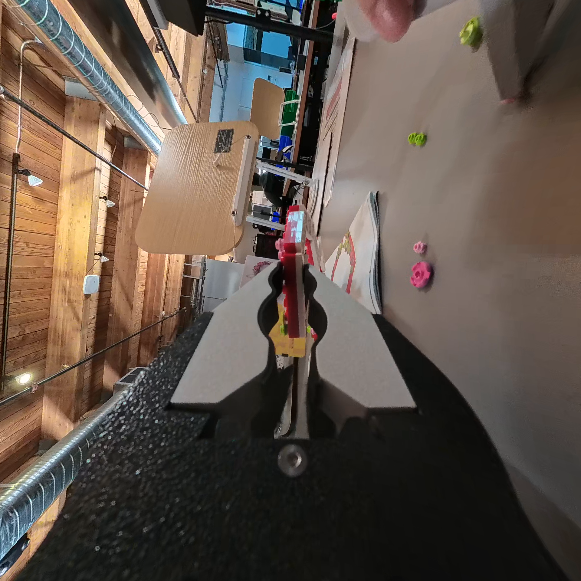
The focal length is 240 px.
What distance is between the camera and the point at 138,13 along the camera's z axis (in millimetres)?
3700

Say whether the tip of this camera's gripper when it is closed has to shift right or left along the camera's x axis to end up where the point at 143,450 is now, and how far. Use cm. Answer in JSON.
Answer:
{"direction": "left", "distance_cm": 3.3}

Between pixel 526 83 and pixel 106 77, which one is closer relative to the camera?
pixel 526 83

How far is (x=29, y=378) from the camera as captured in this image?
2.68 metres

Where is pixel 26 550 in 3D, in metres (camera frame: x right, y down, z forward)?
(-3.315, 3.270, 3.064)

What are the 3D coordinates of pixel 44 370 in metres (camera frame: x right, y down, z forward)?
(-3.154, 1.023, 3.127)

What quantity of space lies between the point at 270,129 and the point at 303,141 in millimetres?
275

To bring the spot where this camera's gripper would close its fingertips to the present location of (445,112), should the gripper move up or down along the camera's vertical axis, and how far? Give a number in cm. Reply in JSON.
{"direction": "up", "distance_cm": 9.6}

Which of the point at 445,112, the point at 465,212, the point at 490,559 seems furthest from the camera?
the point at 445,112

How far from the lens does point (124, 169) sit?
412.9 centimetres

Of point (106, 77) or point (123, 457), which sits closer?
point (123, 457)

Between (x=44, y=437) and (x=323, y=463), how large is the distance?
4.90 meters

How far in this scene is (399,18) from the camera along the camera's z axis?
0.303 feet

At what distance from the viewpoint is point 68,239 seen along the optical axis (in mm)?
3025

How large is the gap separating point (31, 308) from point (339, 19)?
3.93m

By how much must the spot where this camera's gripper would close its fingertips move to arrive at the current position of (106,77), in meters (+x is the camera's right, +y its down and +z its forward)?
(-1.803, -2.082, 2.242)

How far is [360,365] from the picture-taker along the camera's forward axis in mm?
74

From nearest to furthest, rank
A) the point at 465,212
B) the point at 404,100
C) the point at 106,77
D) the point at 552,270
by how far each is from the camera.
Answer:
1. the point at 552,270
2. the point at 465,212
3. the point at 404,100
4. the point at 106,77

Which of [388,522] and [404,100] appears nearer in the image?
[388,522]

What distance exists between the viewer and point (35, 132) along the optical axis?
2595mm

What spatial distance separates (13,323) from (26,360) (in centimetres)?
50.8

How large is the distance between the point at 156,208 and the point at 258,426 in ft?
1.57

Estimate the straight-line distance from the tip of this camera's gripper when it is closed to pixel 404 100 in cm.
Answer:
18.4

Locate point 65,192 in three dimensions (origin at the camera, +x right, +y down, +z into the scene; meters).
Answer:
(-2.750, -1.199, 2.975)

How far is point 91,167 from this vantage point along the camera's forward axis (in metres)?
3.00

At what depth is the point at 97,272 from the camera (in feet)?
12.47

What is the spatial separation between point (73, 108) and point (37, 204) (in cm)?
125.9
